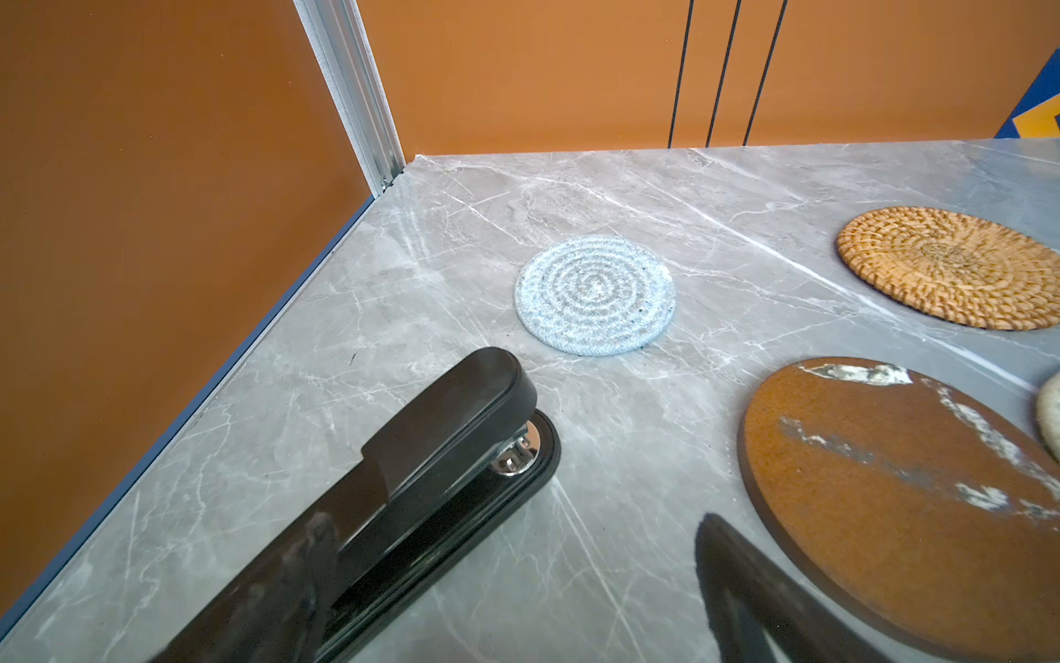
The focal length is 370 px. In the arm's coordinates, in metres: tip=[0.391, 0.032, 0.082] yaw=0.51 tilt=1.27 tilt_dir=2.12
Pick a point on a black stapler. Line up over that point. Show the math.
Black stapler: pixel (436, 459)
Spot straight below the gripper: (532, 606)
Offset right in the picture ≈ -0.027 m
Offset up in the picture ≈ 0.029 m
Picture right, in the arm's axes = (cos(yaw), sin(yaw)) = (cos(0.51), sin(0.51)) = (0.873, 0.488)
Picture up, in the arm's axes = (-sin(yaw), cos(yaw)) = (-0.488, 0.873)
Move = offset right * picture right + offset up * picture up = -0.027 * (0.873, 0.488) + 0.029 * (-0.488, 0.873) = (-0.038, 0.012) m
Goal = tip + move = (0.391, 0.032) + (-0.038, 0.012) = (0.353, 0.044) m
Length of the move = sqrt((-0.038)^2 + 0.012^2) = 0.040 m
Lined up before moving (within 0.02 m)? 0.040 >= 0.02, so no
